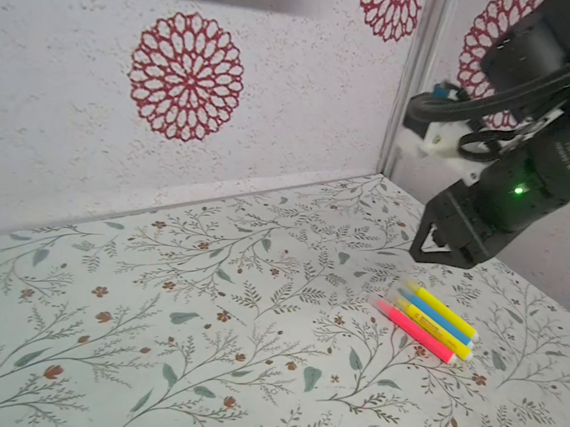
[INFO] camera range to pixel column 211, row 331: 471 mm
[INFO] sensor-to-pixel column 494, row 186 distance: 320 mm
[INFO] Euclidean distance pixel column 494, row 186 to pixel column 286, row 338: 278 mm
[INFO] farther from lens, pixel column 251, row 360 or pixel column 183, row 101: pixel column 183, row 101
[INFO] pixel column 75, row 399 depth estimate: 384 mm
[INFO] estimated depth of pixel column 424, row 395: 433 mm
